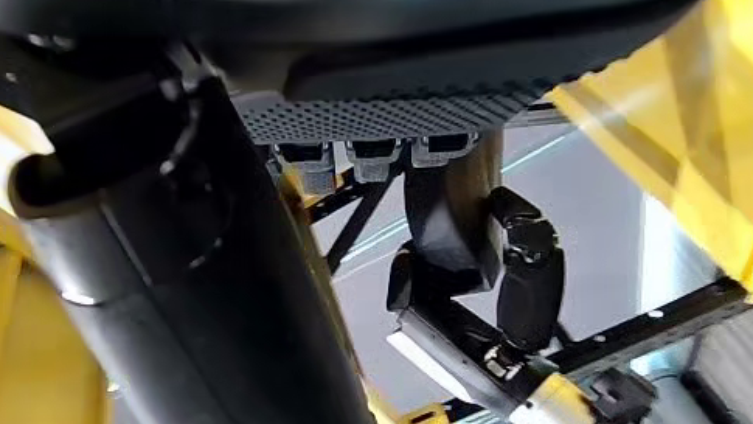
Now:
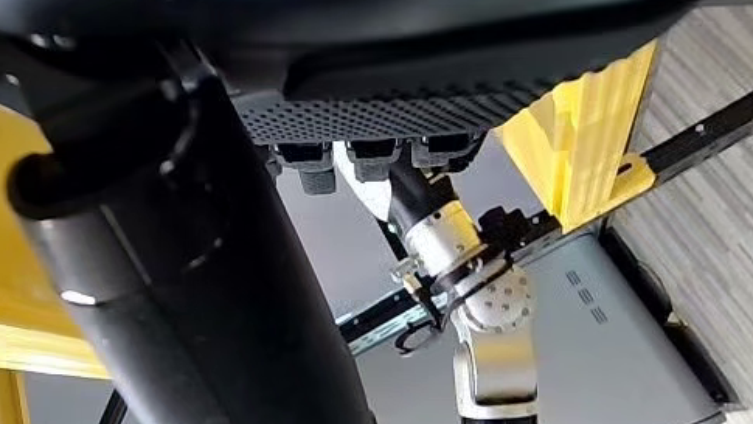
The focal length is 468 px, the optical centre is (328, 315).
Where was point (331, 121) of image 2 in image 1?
on the gripper
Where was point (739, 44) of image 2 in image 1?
out of view
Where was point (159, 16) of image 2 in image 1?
on the gripper
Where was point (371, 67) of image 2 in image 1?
on the gripper
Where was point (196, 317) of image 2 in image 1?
on the gripper
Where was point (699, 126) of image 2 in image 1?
out of view
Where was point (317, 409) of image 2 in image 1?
on the gripper
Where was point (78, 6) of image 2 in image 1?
on the gripper
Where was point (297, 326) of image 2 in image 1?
on the gripper
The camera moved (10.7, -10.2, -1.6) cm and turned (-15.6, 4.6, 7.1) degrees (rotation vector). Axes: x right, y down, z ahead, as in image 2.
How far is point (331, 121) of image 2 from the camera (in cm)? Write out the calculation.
Match in image 1: it moves with the camera, so can't triangulate
Depth by eye ≈ 6.9 cm
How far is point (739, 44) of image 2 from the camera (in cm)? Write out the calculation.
Match in image 1: out of view, so can't triangulate
Depth by eye ≈ 86.6 cm
